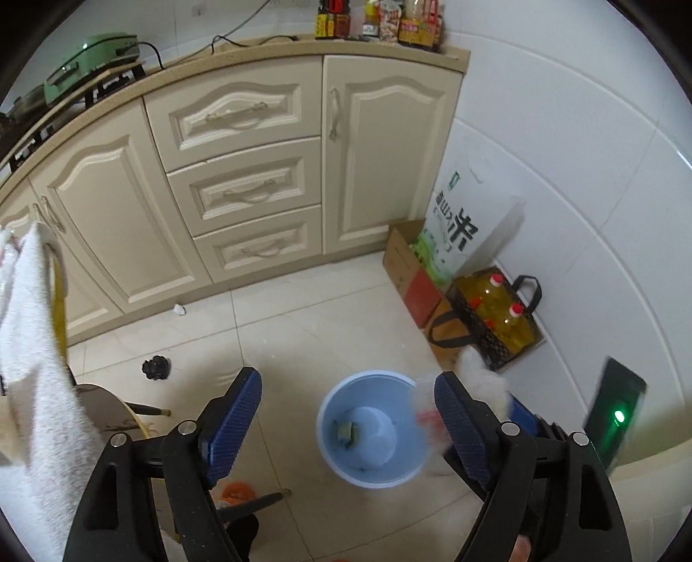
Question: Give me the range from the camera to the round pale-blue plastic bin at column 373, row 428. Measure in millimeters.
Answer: around 692 mm

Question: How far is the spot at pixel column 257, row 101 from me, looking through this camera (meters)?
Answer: around 0.440 m

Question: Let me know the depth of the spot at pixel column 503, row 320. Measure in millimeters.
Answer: around 639 mm

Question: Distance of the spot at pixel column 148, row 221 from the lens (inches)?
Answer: around 21.8 in

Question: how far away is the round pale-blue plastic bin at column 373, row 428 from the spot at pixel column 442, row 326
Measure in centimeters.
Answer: around 33.7 cm

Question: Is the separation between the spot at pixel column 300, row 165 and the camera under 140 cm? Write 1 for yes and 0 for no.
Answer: 1

